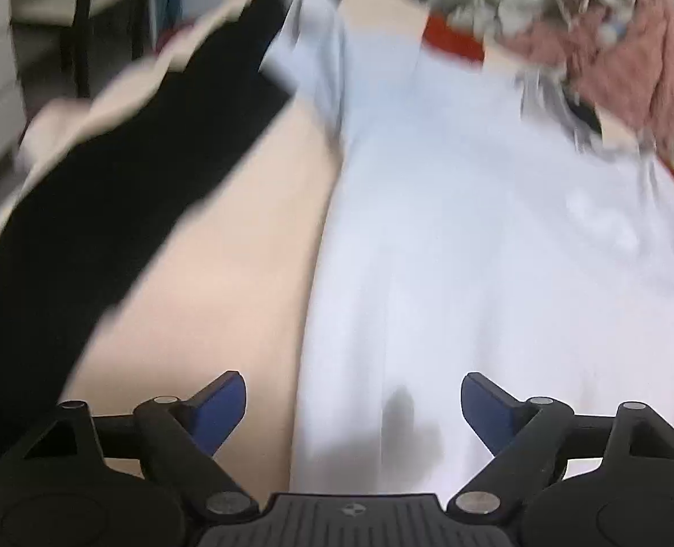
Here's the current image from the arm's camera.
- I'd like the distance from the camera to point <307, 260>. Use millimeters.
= 226
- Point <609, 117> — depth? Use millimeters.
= 515
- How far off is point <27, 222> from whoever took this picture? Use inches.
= 6.5
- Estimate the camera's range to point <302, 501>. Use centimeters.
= 6.1
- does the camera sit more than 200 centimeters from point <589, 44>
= no
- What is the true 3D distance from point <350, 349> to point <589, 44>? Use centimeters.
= 117.0
